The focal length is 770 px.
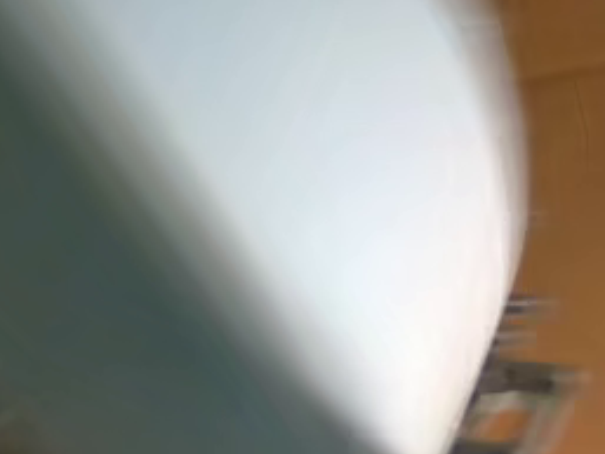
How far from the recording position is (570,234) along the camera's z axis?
52.8 cm

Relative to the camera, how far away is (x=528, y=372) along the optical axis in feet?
1.53

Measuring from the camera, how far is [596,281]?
0.53 meters

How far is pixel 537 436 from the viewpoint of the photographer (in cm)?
39.2

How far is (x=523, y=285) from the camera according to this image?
553 mm
